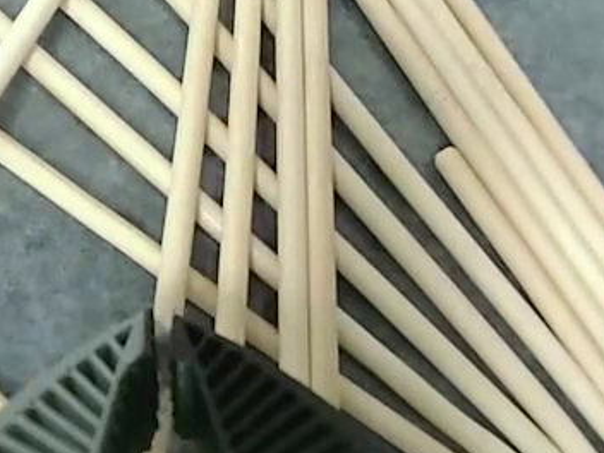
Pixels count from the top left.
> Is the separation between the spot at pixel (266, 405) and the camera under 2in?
no
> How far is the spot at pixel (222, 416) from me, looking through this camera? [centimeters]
~10.2cm
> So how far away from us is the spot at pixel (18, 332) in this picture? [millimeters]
~142mm
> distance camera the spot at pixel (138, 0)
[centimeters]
~16.3cm
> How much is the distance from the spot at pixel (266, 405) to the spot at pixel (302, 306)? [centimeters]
~4.3cm
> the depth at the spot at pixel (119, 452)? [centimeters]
~9.7cm
